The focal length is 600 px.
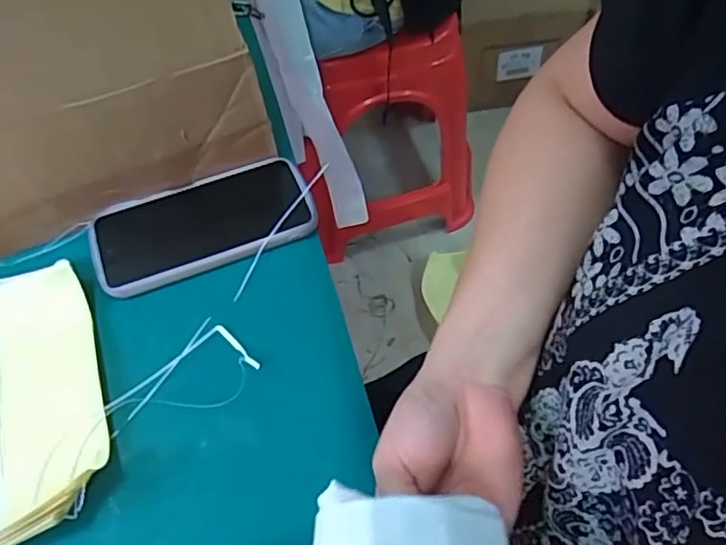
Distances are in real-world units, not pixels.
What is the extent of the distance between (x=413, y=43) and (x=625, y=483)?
85.6 cm

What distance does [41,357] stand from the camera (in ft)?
1.383

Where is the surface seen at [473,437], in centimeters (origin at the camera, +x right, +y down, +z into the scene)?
(5.7, 8.5, 31.3)

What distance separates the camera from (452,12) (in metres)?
0.967

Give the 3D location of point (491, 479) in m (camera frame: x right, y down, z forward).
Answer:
(0.067, 0.107, 0.312)

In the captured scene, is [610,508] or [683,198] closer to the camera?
[683,198]

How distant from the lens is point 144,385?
0.407 meters

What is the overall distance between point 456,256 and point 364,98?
44.4 centimetres

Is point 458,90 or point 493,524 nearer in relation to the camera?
point 493,524

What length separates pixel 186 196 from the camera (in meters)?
0.504

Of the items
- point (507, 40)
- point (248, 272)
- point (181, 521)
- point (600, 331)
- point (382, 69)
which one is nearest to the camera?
point (600, 331)

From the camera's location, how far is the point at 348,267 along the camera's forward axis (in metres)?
1.333

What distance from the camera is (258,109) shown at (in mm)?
483

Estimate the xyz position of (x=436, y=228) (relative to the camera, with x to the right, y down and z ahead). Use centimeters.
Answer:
(17.0, -10.1, 138.8)

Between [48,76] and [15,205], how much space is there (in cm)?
11.4

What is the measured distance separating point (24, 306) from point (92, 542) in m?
0.178

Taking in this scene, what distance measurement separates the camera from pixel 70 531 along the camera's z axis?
0.366 m

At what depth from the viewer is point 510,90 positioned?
1.527 meters

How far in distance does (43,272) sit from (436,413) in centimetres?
32.0

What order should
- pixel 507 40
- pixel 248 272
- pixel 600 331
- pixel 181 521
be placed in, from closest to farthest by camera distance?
pixel 600 331, pixel 181 521, pixel 248 272, pixel 507 40

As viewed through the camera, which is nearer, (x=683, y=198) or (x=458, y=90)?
(x=683, y=198)

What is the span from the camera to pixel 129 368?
419 mm

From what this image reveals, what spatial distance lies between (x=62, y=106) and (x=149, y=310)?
155 millimetres
